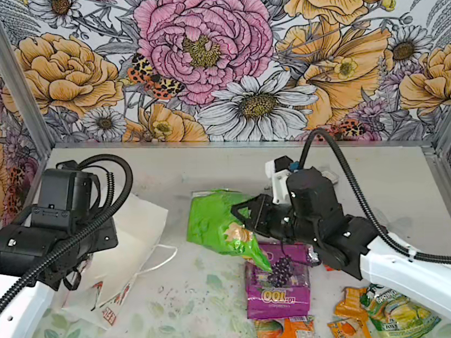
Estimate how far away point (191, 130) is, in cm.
122.9
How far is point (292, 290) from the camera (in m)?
0.879
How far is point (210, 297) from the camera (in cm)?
92.7
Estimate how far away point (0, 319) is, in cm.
42.4
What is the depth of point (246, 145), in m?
1.272
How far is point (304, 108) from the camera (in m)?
1.170
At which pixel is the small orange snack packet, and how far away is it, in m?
(352, 335), 0.863 m
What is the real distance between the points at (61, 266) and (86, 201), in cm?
10.4
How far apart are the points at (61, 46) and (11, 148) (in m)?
0.295
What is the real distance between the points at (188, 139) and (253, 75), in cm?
29.2
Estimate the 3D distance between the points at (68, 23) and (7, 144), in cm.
34.4
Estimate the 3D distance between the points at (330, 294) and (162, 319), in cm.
37.9
